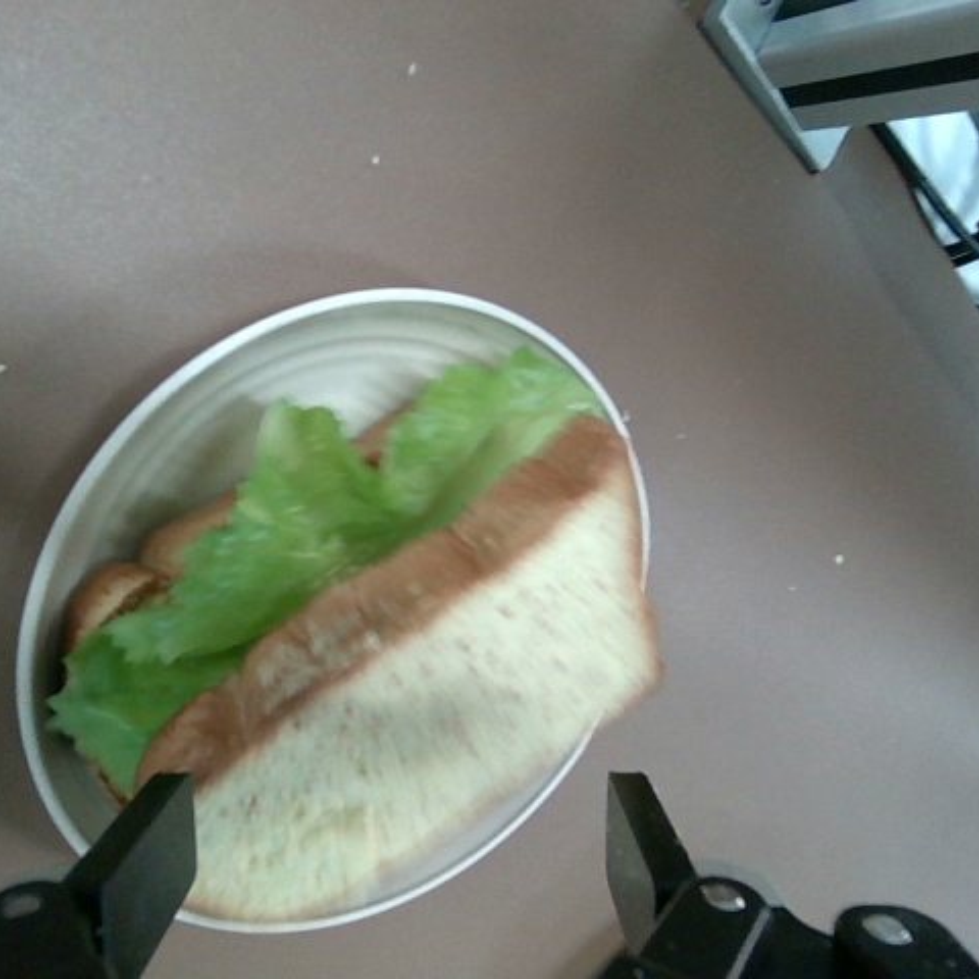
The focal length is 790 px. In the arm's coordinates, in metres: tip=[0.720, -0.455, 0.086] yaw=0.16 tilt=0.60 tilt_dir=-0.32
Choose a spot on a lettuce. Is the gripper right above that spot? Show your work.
Lettuce: at (319, 514)
Where the gripper would land: (356, 739)
Error right in the picture ≈ 0.006 m (measured parallel to the ground, though from here the point appears left of the landing spot)
Error up in the picture ≈ 0.046 m
Picture right, in the arm's axes = (cos(yaw), sin(yaw)) = (cos(0.16), sin(0.16)) = (0.987, 0.159)
Picture up, in the arm's axes = (-sin(yaw), cos(yaw)) = (-0.159, 0.987)
Move = error right × picture right + error up × picture up = 0.006 × (0.987, 0.159) + 0.046 × (-0.159, 0.987) = (-0.001, 0.046) m
Target = tip + move = (0.720, -0.455) + (-0.001, 0.046) = (0.719, -0.409) m
Length of the move = √((-0.001)² + 0.046²) = 0.046 m
Lined up (within 0.02 m)? 0.046 ≥ 0.02, so no
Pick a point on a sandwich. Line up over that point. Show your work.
Sandwich: at (396, 623)
Where the gripper would land: (356, 739)
Error right in the picture ≈ 0.012 m
Error up in the picture ≈ 0.026 m
Picture right, in the arm's axes = (cos(yaw), sin(yaw)) = (cos(0.16), sin(0.16)) = (0.987, 0.159)
Picture up, in the arm's axes = (-sin(yaw), cos(yaw)) = (-0.159, 0.987)
Move = error right × picture right + error up × picture up = 0.012 × (0.987, 0.159) + 0.026 × (-0.159, 0.987) = (0.008, 0.028) m
Target = tip + move = (0.720, -0.455) + (0.008, 0.028) = (0.728, -0.427) m
Length of the move = √(0.008² + 0.028²) = 0.029 m
Lined up already (within 0.02 m)? 0.029 ≥ 0.02, so no
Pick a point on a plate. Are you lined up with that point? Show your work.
Plate: at (355, 355)
Where the gripper would land: (356, 739)
Error right in the picture ≈ 0.034 m
Error up in the picture ≈ 0.077 m
Picture right, in the arm's axes = (cos(yaw), sin(yaw)) = (cos(0.16), sin(0.16)) = (0.987, 0.159)
Picture up, in the arm's axes = (-sin(yaw), cos(yaw)) = (-0.159, 0.987)
Move = error right × picture right + error up × picture up = 0.034 × (0.987, 0.159) + 0.077 × (-0.159, 0.987) = (0.021, 0.081) m
Target = tip + move = (0.720, -0.455) + (0.021, 0.081) = (0.741, -0.374) m
Length of the move = √(0.021² + 0.081²) = 0.084 m
Lined up (within 0.02 m)? 0.084 ≥ 0.02, so no
